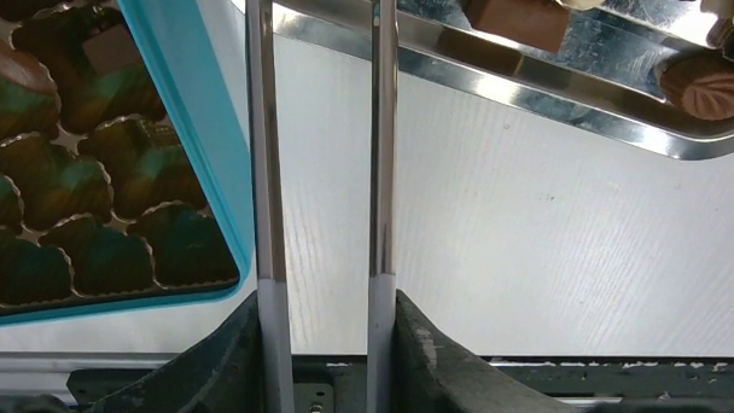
Query: how far is the tray at column 588, row 87 in front of gripper along the direction its pointing
Result: Approx. 111 millimeters
Query: How far left or right of the fingertips is the chocolate at column 705, row 87?
Result: Right by 156 millimeters
Query: Along the direction of approach, how far does the chocolate at column 705, row 87 lie ahead of the tips?
Result: Approx. 100 millimeters
Query: Left or right of the claw is the tray at column 588, row 87?
Result: Right
